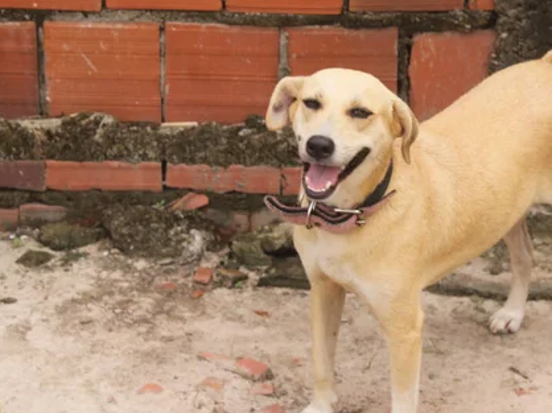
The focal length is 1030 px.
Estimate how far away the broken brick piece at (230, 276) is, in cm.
386.3
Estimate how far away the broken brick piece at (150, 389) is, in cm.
313.1
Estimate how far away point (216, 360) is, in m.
3.328
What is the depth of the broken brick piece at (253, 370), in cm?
327.9
